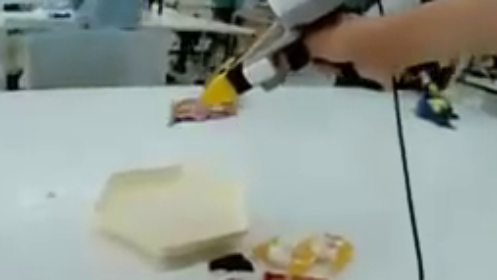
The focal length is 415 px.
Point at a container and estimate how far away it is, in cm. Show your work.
Position in the image: (173, 210)
Opposite edges: (97, 225), (247, 206)
Span in the image = √((247 − 97)² + (225 − 206)²) = 151 px
Physical span ≈ 20.3 cm
Depth = focal length × physical span / span in the image = 415 × 20.3 / 151 = 55.8 cm
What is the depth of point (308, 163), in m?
0.814
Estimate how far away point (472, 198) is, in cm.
74.9
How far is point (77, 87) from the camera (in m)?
1.213
